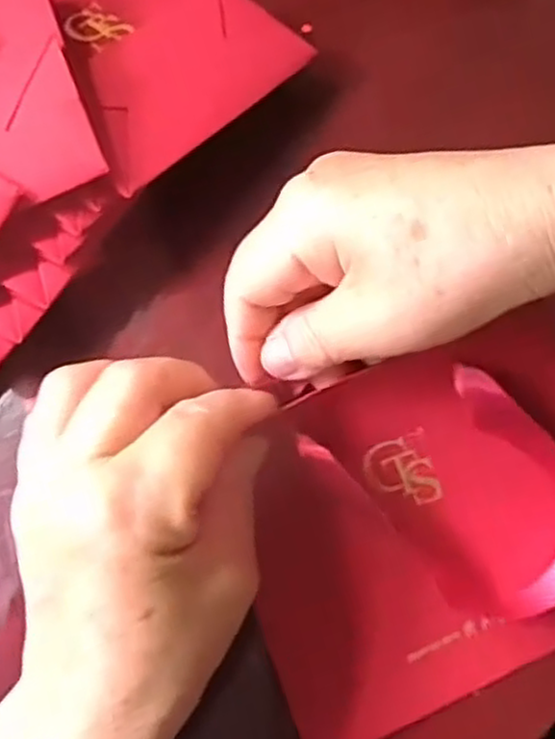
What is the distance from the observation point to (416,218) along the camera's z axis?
0.652 feet

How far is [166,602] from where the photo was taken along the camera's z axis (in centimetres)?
21.1

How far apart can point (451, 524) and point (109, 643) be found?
136 millimetres

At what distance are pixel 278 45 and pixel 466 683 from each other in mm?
303

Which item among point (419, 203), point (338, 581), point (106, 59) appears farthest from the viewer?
point (106, 59)

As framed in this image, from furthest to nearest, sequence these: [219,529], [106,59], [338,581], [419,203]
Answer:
[106,59] > [338,581] > [219,529] > [419,203]

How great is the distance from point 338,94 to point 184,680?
0.987 feet

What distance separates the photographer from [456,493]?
28.1 centimetres

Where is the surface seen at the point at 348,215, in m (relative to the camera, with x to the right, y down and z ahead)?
(0.021, -0.045, 0.205)

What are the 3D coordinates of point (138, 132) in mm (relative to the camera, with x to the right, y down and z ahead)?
(-62, -107, 323)

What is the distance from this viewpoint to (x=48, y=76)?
0.308 m

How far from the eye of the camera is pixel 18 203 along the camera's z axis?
0.999 feet

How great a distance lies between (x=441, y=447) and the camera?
0.275 metres

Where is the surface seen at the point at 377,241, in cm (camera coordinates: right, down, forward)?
(2.9, -3.7, 20.3)

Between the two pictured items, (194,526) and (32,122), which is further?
(32,122)

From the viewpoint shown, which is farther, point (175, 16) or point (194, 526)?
point (175, 16)

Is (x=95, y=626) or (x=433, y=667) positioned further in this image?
(x=433, y=667)

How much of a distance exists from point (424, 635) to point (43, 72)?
0.279 m

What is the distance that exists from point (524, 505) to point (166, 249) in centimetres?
21.5

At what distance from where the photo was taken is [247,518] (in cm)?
24.5

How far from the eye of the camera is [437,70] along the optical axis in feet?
1.275

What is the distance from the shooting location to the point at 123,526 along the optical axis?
0.205 m

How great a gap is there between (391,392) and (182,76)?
0.628ft
